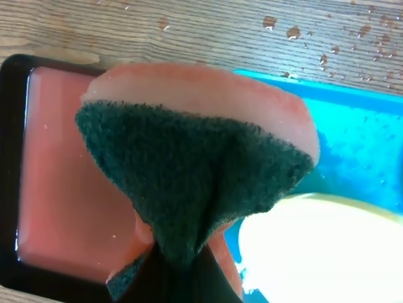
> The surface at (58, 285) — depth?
0.327 m.
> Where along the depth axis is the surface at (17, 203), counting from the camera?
0.321 m.
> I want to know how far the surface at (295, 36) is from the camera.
0.285 m.
